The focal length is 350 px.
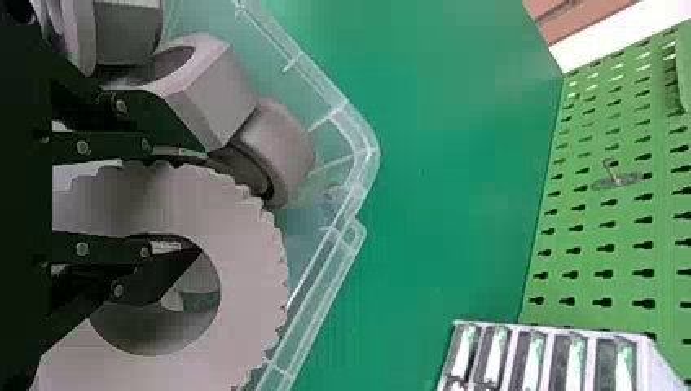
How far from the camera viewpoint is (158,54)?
0.243m

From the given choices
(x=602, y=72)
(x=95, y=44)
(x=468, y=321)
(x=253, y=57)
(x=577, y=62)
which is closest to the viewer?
(x=95, y=44)

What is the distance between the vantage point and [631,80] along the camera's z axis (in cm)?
78.5

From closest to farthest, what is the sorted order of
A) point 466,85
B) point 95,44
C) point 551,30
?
point 95,44 < point 466,85 < point 551,30

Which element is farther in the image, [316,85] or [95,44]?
[316,85]

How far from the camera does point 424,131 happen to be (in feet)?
1.829

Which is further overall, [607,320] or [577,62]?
[577,62]

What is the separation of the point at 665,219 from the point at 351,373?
1.770 feet

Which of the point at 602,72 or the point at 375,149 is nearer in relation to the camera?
the point at 375,149

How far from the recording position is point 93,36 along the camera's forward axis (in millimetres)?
191

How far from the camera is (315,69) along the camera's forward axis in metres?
0.263

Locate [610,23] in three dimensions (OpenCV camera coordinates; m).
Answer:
(0.958, -0.638, 1.265)

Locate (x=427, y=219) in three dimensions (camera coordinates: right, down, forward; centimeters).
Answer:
(11.9, 3.0, 52.0)

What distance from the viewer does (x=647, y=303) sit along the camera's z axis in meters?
0.494

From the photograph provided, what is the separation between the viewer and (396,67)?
549mm

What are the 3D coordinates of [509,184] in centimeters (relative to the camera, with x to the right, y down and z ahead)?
(31.4, -2.7, 67.9)

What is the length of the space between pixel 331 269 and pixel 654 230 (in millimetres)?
576

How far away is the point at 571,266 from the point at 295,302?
0.569m

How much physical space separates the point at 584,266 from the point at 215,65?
0.633m

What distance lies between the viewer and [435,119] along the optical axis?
583 millimetres

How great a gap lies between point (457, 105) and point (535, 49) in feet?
1.445

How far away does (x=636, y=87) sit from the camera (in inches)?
30.01

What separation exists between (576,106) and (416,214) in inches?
25.08
